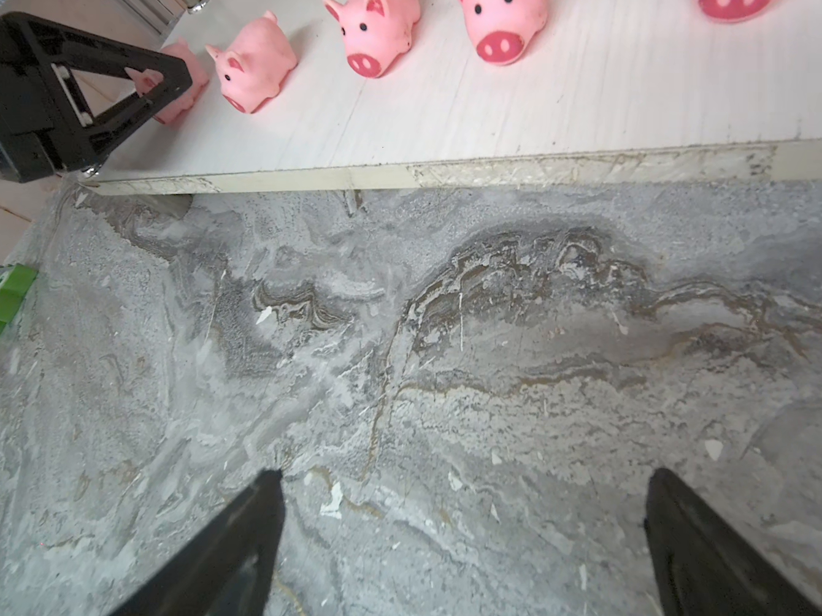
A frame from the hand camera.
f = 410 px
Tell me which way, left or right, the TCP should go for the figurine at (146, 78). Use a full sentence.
Relative to my fingers, the figurine at (146, 78) is on my left.
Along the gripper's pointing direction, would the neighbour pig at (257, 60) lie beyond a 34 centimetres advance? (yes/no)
no
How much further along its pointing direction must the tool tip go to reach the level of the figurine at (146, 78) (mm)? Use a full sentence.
In the gripper's forward direction, the gap from the tips to the figurine at (146, 78) measures 199 millimetres.
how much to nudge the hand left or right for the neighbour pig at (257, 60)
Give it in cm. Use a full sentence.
The sideways correction needed to align the end effector with the neighbour pig at (257, 60) is 11.4 centimetres to the left.
